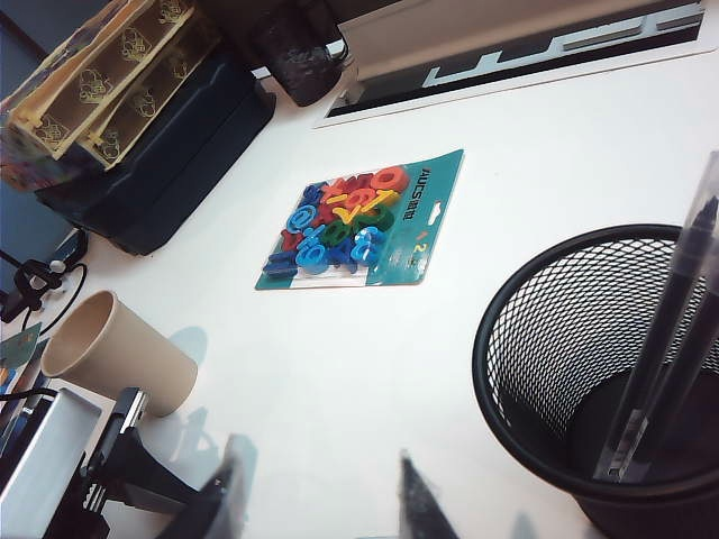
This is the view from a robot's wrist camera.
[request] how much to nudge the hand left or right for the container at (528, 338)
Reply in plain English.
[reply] Taken left-right from the claw, the container at (528, 338) is located 6.9 cm right.
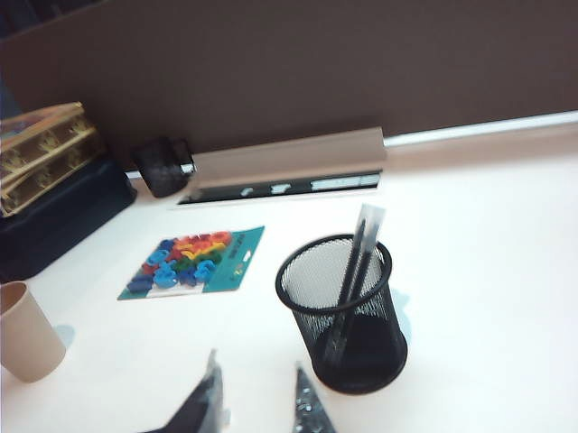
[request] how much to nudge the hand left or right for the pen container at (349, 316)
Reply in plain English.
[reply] Taken left-right from the claw, the pen container at (349, 316) is located 4.4 cm right.
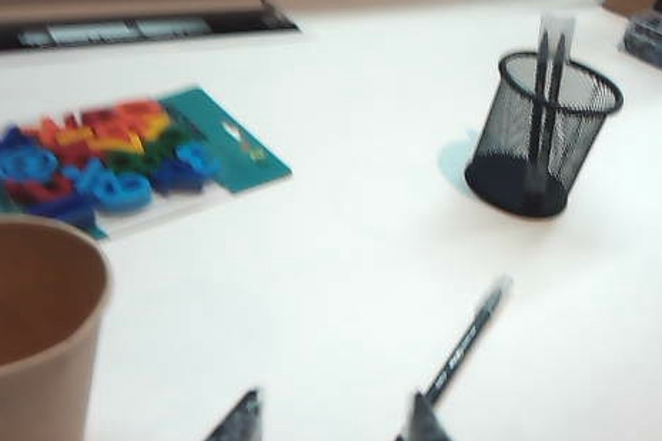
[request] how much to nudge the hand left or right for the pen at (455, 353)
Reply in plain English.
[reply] Taken left-right from the claw, the pen at (455, 353) is located 3.9 cm right.
